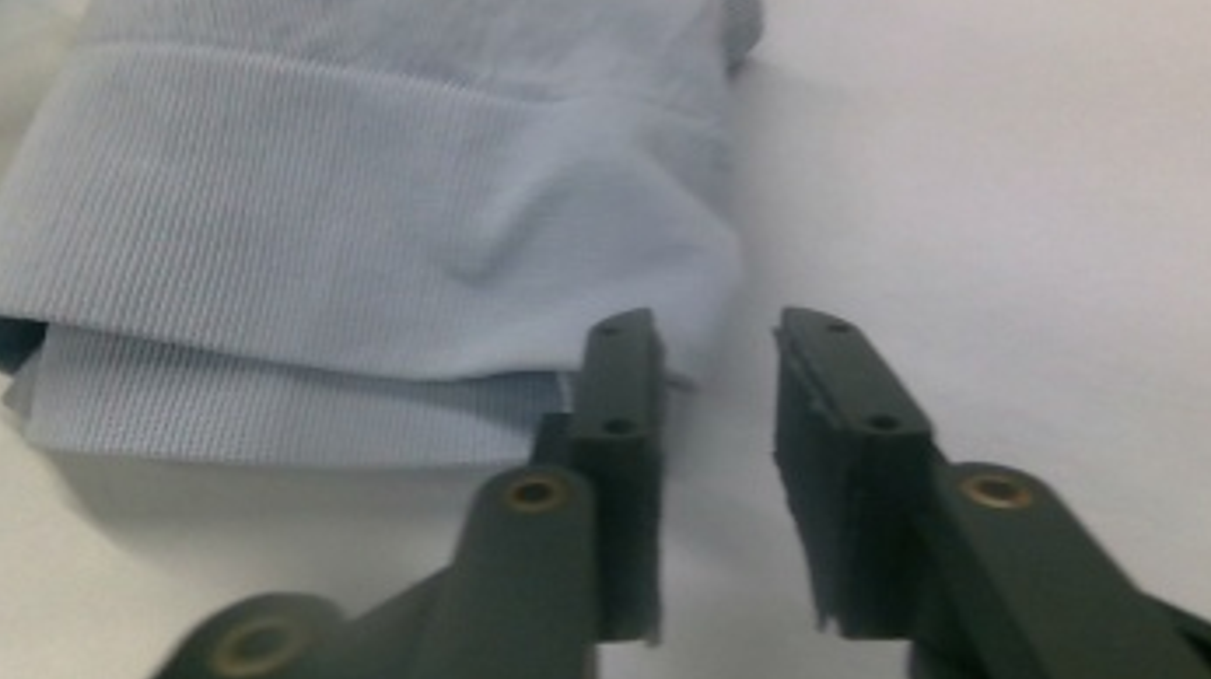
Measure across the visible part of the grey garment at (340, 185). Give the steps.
Actual span ≈ 13.5 cm
Opposite edges: (5, 185), (715, 185)
Span in pixels = 715 - 5 = 710 px
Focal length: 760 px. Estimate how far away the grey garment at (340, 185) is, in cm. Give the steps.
Distance = focal length × actual span / span in pixels = 760 × 13.5 / 710 = 14.5 cm
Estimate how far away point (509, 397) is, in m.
0.137
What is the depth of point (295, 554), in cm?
13.7
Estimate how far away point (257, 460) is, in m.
0.136
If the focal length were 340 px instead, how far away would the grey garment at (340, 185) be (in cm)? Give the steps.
Distance = focal length × actual span / span in pixels = 340 × 13.5 / 710 = 6.5 cm
